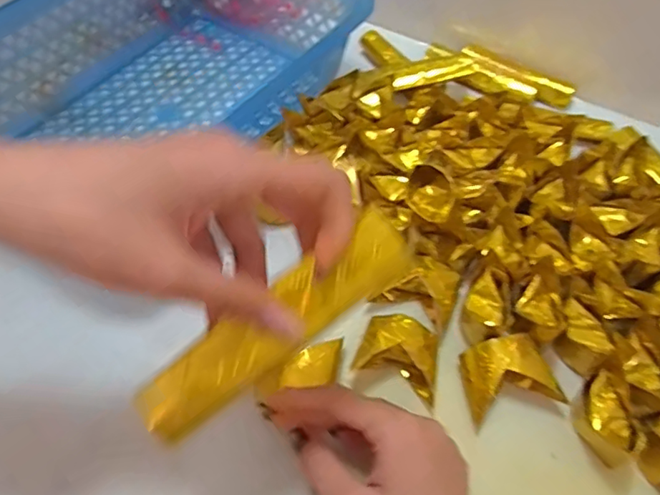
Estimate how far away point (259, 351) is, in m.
0.24
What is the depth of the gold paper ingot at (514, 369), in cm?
35.1
